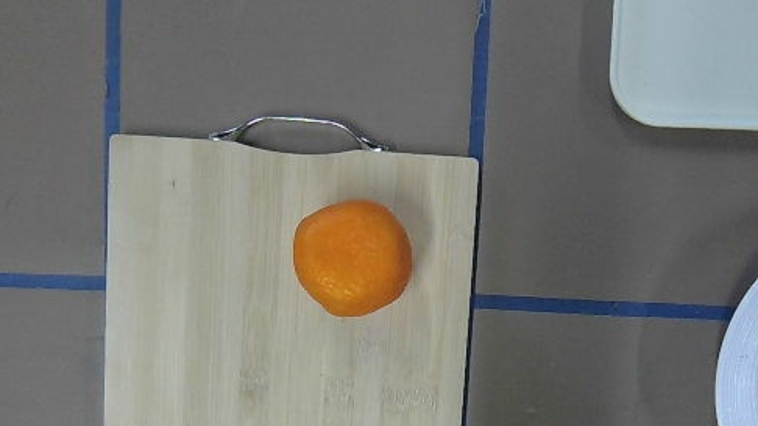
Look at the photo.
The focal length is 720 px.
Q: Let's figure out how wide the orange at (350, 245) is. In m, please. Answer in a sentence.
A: Measured across, the orange at (350, 245) comes to 0.071 m.
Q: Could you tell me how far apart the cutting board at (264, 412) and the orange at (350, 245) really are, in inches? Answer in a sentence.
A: As the crow flies, the cutting board at (264, 412) to the orange at (350, 245) is 5.5 in.
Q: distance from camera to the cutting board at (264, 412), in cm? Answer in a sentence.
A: The estimated depth of the cutting board at (264, 412) from the camera is 49.0 cm.
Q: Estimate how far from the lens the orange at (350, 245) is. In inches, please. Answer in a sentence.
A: The camera is separated from the orange at (350, 245) by 17.0 in.
